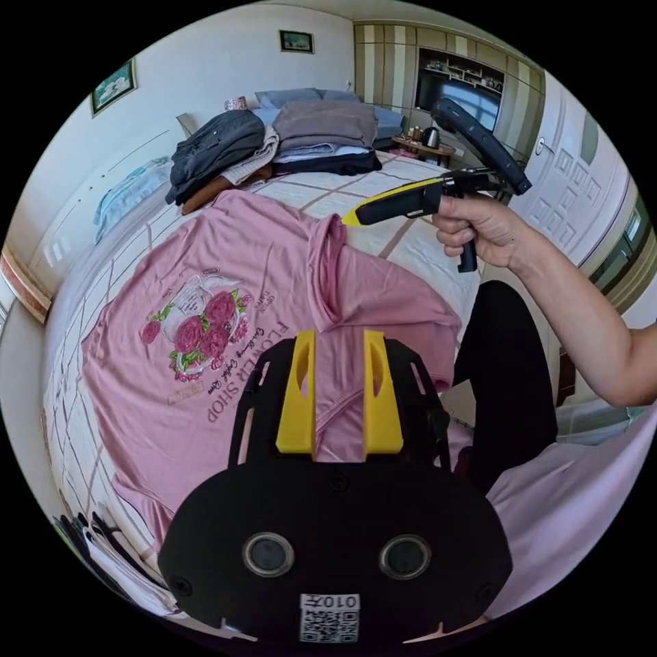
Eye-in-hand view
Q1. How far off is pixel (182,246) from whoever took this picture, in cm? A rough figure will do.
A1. Approx. 33 centimetres.

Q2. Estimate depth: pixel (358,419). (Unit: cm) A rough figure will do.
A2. Approx. 19 centimetres.

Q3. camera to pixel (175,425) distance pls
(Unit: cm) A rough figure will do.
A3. Approx. 18 centimetres.

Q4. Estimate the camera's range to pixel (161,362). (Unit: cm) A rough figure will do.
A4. Approx. 22 centimetres.

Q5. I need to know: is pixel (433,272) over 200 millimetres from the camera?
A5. Yes.

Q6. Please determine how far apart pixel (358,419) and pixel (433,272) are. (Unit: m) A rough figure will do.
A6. Approx. 0.25 metres.

